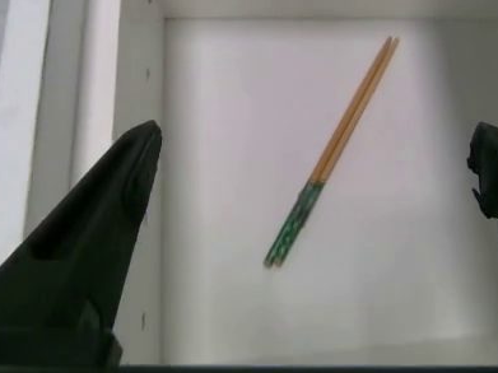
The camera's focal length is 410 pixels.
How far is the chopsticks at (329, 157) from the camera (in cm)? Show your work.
Real span ≈ 23.6 cm
Endpoints: (270, 267), (394, 38)
Apparent span = sqrt((394 - 270)^2 + (267 - 38)^2) = 260 px
Depth = focal length * real span / apparent span = 410 * 23.6 / 260 = 37.2 cm
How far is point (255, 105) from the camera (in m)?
0.360
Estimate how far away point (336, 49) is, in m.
0.383
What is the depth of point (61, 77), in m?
0.175
